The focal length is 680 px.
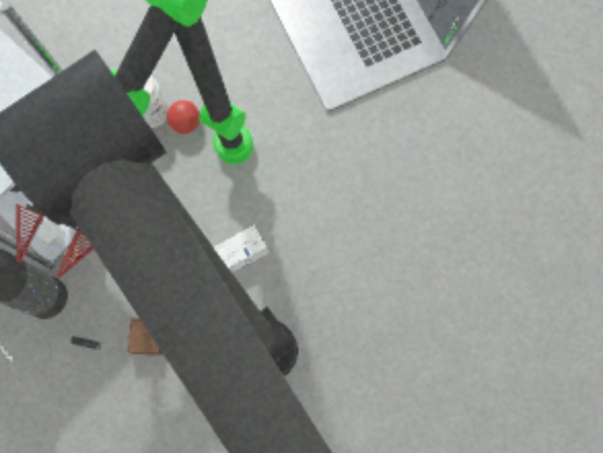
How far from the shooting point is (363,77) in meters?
1.248

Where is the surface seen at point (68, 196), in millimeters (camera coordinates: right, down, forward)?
(-141, -18, 411)

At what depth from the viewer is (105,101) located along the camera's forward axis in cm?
39.9

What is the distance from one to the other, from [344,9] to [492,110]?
333mm

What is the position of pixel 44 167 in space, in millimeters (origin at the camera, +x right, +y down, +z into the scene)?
(-149, -34, 395)

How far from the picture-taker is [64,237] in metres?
1.203

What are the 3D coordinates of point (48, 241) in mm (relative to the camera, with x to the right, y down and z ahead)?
(-441, 28, 1177)

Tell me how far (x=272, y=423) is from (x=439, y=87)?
936 millimetres

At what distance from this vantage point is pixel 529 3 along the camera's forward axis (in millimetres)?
1280

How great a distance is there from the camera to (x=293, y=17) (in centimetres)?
129.7

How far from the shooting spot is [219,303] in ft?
1.404

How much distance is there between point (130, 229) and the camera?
41.1 cm

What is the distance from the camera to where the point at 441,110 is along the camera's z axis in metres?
1.229

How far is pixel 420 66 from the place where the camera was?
4.084 ft
